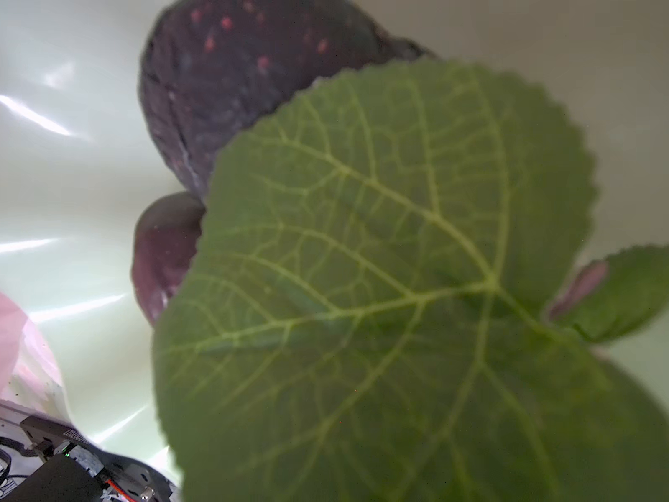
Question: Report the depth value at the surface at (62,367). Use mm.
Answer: The surface at (62,367) sits about 113mm away.

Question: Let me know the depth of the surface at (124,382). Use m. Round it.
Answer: Maybe 0.12m.

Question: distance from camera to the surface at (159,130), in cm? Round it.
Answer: 7cm from the camera.

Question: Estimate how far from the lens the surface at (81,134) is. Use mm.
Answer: I'd estimate 92mm.

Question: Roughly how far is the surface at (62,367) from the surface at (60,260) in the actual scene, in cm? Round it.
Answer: Looks like 4cm.

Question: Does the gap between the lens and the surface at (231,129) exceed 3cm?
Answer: Yes

